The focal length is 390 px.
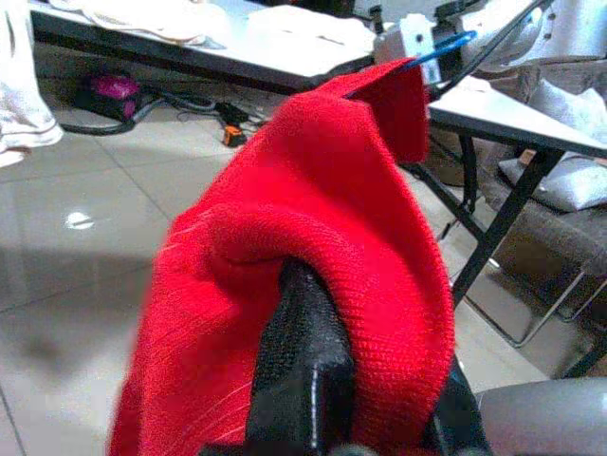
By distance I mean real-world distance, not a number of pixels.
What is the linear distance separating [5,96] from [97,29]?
10.7cm

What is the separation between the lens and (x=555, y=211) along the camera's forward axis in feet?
3.547

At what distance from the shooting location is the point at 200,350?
100 mm

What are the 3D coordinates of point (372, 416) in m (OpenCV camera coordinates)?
(0.010, 0.027, 0.057)

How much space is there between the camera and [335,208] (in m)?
0.084

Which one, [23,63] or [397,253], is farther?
[23,63]

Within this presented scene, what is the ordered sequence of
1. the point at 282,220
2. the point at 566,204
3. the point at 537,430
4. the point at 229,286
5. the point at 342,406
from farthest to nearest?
1. the point at 566,204
2. the point at 537,430
3. the point at 229,286
4. the point at 282,220
5. the point at 342,406

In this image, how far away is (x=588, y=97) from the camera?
3.425ft

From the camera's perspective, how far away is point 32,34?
0.336 m

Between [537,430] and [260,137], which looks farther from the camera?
[537,430]

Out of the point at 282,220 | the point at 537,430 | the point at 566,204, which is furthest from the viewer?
the point at 566,204

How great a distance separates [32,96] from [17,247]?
836 mm

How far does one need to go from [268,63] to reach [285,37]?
0.765 ft

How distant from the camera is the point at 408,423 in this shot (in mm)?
56

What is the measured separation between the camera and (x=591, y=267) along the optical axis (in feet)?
3.326

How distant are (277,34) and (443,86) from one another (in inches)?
17.40

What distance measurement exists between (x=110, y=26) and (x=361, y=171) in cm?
39.7

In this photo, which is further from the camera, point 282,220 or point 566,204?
point 566,204

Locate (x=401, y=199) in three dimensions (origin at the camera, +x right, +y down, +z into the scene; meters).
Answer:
(0.018, -0.006, 0.070)

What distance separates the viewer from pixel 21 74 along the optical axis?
318 mm

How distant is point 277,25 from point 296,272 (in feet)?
2.496

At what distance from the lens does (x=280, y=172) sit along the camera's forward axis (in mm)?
103

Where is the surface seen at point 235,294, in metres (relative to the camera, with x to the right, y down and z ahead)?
(-0.019, 0.016, 0.103)
